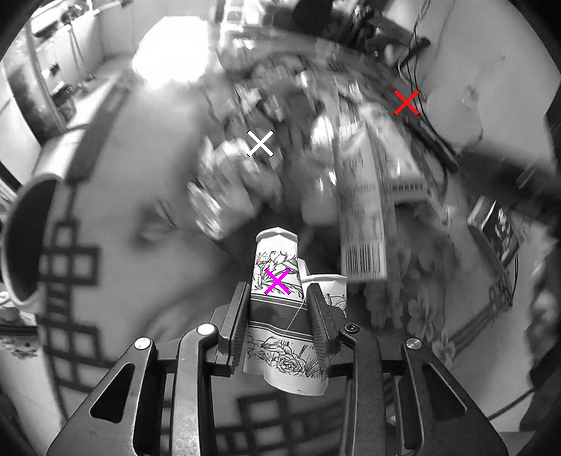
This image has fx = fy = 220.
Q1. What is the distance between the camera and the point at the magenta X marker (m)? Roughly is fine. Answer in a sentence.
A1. It's about 0.10 m away.

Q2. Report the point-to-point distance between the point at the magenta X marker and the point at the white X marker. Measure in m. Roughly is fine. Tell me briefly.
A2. roughly 0.10 m

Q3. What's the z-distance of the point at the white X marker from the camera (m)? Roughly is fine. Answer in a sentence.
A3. The depth is 0.14 m.

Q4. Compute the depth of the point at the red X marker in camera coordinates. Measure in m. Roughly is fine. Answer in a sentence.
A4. The point at the red X marker sits about 0.43 m away.

